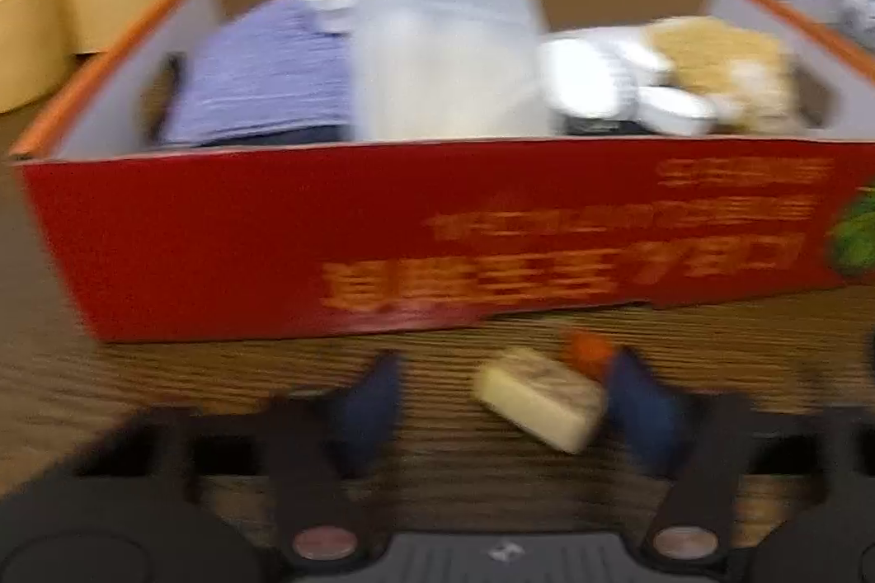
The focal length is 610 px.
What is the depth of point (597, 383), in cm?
15.9
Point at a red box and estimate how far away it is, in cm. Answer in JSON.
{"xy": [472, 233], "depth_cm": 16.3}
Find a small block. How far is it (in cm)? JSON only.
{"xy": [539, 399], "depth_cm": 15.2}
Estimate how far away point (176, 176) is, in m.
0.133
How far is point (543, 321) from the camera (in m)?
0.194
